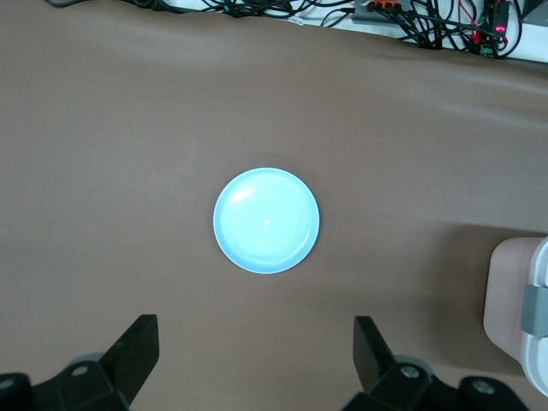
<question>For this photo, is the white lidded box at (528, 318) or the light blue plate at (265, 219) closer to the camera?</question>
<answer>It's the white lidded box.</answer>
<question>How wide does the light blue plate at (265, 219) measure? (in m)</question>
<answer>Probably around 0.189 m.</answer>
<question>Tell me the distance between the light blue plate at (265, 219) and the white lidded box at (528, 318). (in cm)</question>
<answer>Somewhere around 41.2 cm.</answer>
